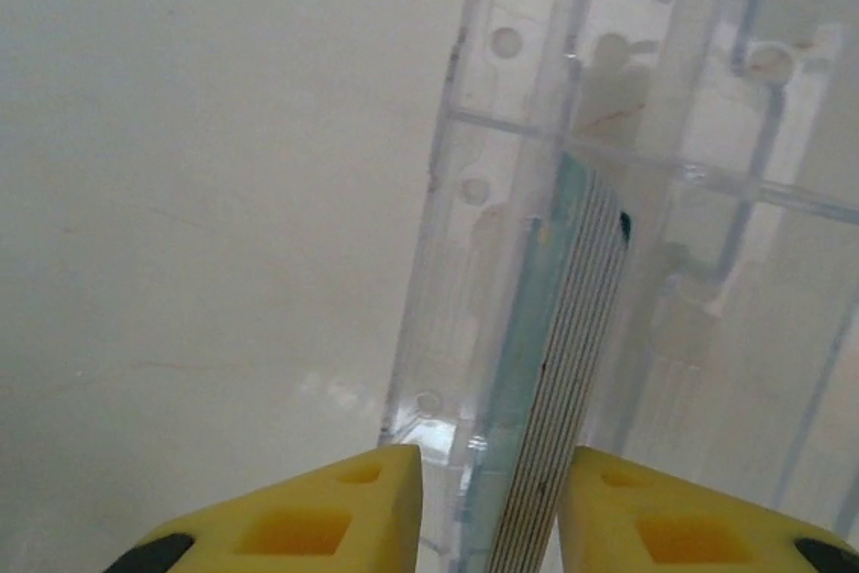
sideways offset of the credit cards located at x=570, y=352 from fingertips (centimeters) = right by 1
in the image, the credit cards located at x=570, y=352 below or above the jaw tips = above
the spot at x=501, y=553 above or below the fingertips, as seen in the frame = below
